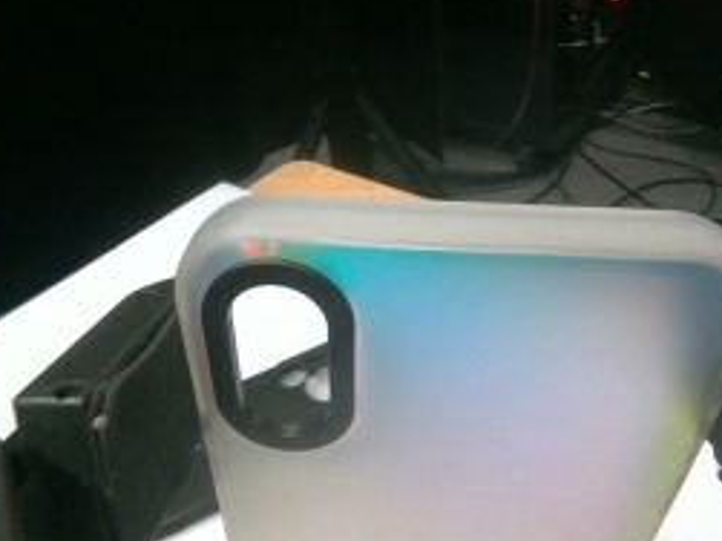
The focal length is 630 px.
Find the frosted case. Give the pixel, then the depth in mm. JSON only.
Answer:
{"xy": [467, 424], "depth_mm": 79}

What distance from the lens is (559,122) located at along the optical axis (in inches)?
67.14

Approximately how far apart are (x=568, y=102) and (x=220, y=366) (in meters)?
1.790

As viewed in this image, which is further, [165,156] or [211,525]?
[165,156]

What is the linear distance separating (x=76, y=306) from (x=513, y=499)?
0.477m

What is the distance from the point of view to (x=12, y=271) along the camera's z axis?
111.4cm

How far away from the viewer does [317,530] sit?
0.091 metres

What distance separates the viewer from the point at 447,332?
0.073 m

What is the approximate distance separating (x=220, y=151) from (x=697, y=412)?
1.446 m

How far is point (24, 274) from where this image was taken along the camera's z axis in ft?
3.731

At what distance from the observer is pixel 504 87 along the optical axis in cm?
153.7

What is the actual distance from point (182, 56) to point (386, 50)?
1.549ft

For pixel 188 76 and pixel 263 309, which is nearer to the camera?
pixel 263 309

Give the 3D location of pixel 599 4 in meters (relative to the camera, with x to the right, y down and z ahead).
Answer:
(0.699, -0.777, 1.804)

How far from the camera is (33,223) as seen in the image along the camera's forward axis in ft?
3.662

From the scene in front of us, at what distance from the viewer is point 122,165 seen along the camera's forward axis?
124.2 cm

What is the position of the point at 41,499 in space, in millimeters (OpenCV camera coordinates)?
(-34, 25, 68)

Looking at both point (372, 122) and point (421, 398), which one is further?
point (372, 122)
